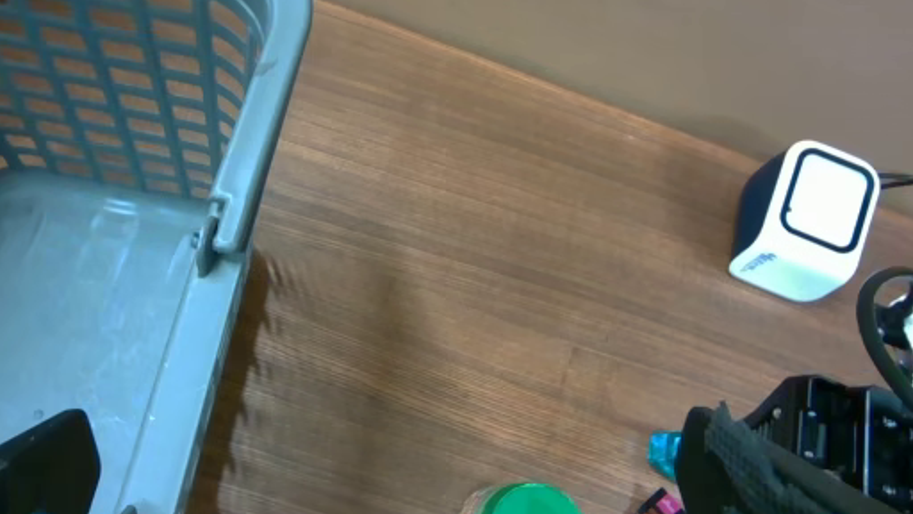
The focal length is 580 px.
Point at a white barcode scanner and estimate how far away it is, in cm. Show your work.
Location: (810, 195)
Endpoints: (779, 294), (826, 144)
Apparent span = sqrt((826 - 779)^2 + (294 - 144)^2) = 157 px
Real span: about 14.2 cm
Distance = focal length * real span / apparent span = 580 * 14.2 / 157 = 52.5 cm
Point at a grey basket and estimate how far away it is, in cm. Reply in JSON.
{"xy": [61, 47], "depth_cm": 33.5}
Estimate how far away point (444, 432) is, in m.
0.454
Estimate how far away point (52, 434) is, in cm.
8.4
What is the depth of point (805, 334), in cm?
53.6
